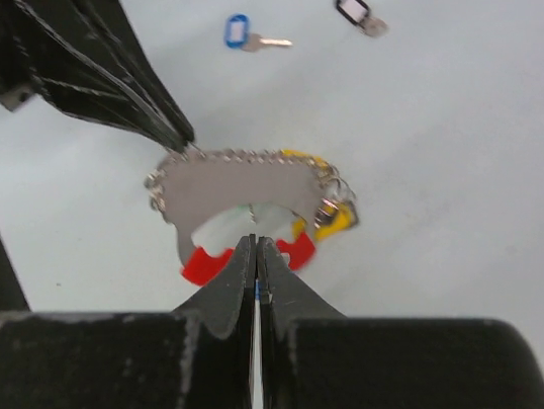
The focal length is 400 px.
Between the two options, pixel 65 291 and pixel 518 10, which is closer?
pixel 65 291

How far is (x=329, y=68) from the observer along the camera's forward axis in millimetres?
385

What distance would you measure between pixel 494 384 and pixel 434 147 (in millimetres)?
335

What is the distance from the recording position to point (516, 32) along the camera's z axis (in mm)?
383

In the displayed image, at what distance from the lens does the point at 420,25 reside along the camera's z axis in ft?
1.31

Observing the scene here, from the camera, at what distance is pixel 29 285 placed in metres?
0.31

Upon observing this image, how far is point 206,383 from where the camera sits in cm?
4.3

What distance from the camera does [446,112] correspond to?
351mm

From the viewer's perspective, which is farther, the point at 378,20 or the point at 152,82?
the point at 378,20

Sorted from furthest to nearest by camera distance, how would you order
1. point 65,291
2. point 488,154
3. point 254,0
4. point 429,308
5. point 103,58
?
1. point 254,0
2. point 488,154
3. point 65,291
4. point 429,308
5. point 103,58

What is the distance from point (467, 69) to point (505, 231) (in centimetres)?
16.2

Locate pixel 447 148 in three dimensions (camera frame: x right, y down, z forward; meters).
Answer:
(0.148, -0.047, 0.336)

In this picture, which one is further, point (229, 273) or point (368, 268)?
point (368, 268)

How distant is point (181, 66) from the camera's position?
0.40 meters

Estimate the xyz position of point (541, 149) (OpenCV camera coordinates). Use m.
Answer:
(0.222, -0.045, 0.328)

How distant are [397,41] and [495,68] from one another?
0.306 feet

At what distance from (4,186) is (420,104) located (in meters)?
0.39

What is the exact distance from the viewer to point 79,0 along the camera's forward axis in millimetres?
172

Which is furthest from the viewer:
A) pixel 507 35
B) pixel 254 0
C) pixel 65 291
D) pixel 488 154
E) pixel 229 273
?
pixel 254 0

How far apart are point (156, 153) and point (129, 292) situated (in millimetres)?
127

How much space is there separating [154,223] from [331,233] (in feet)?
0.48

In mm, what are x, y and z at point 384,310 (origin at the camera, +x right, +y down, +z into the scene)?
(80, 75, 284)

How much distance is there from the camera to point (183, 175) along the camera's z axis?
22.3 centimetres
